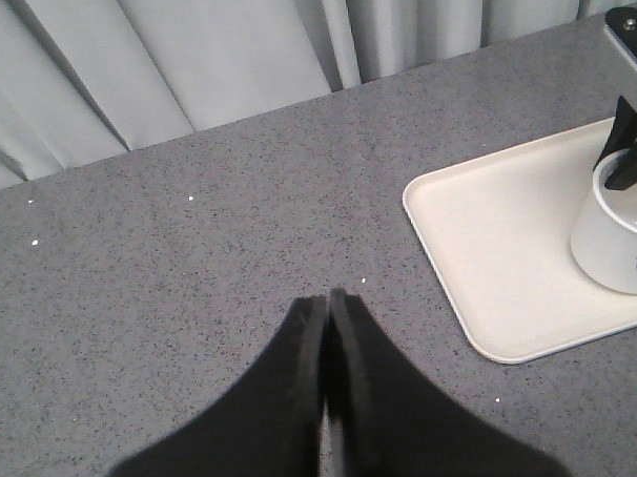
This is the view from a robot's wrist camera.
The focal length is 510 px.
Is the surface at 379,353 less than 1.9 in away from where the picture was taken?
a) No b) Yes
a
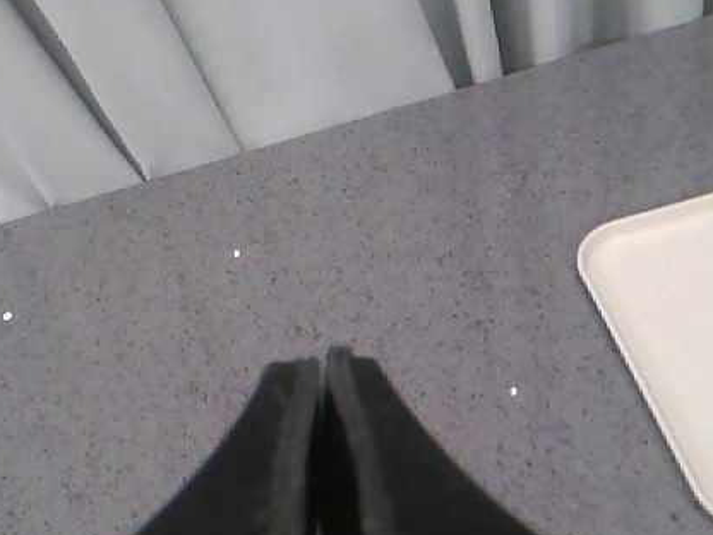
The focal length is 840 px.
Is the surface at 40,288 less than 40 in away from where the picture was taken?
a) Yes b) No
a
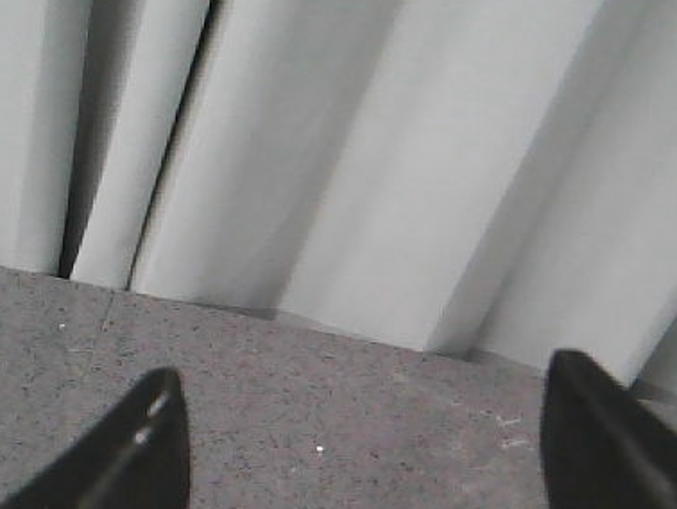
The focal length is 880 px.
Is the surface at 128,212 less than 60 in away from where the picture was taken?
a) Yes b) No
a
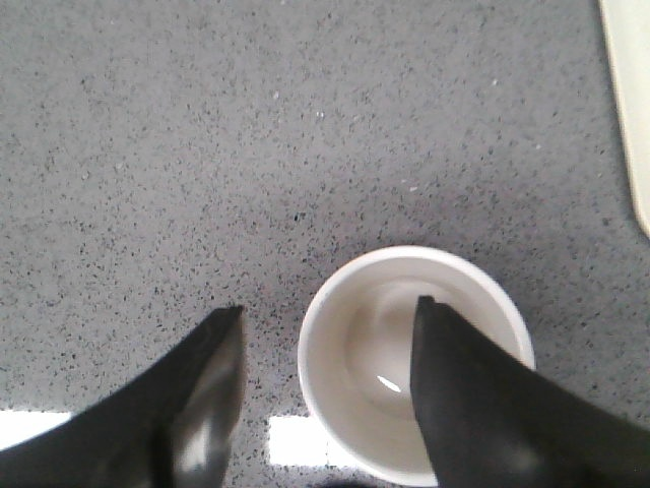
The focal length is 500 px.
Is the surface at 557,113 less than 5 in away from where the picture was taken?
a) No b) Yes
a
